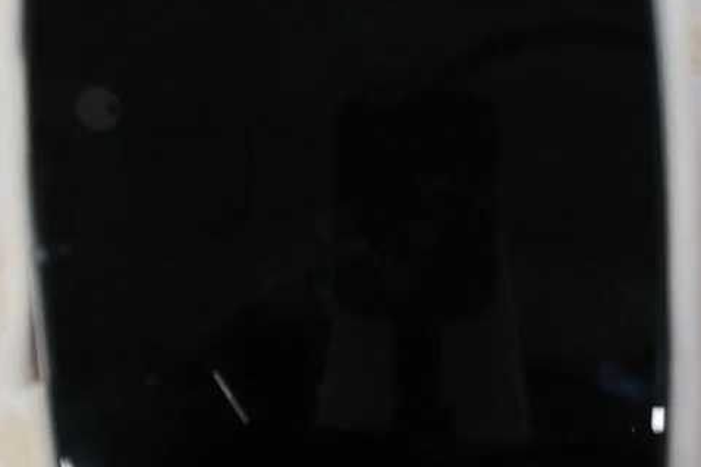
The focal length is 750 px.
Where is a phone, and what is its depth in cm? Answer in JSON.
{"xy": [364, 219], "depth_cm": 11.4}
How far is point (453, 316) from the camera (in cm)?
10.9
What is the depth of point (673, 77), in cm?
11.2
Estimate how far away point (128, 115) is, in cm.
12.6
